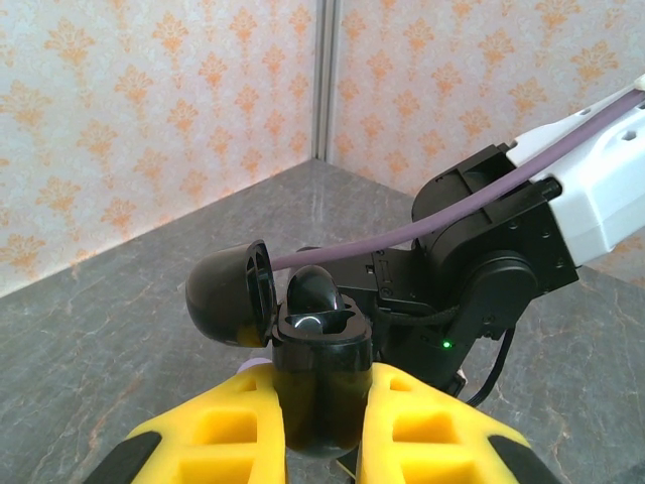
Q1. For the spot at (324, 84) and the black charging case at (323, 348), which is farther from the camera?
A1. The spot at (324, 84).

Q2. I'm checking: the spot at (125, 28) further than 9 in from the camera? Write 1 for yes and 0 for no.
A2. 1

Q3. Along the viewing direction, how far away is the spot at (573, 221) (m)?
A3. 0.180 m, roughly.

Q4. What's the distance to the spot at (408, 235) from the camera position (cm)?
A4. About 19.4 cm from the camera.

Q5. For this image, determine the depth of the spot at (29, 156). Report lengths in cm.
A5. 50.9 cm, roughly.

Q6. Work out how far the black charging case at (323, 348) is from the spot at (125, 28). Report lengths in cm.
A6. My estimate is 61.9 cm.

